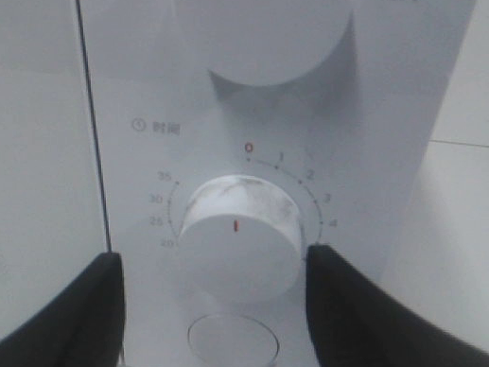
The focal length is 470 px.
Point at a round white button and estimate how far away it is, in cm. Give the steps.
Pixel: (234, 344)
Opposite edges: (189, 345), (278, 345)
Span in the image = 278 - 189 = 89 px
Real span: about 3.5 cm
Depth = focal length * real span / span in the image = 470 * 3.5 / 89 = 18.5 cm
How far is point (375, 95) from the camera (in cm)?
11.8
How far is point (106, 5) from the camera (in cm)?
11.6
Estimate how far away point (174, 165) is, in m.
0.14
